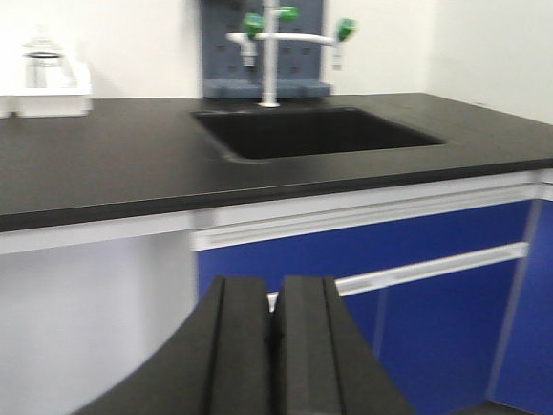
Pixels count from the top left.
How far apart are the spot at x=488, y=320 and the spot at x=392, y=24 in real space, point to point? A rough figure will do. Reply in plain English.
Close to 1.0 metres.

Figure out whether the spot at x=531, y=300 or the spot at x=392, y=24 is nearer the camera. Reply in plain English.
That's the spot at x=531, y=300.

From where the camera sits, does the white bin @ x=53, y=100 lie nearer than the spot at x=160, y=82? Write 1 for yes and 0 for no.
1

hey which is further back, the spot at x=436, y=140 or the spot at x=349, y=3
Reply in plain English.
Probably the spot at x=349, y=3.

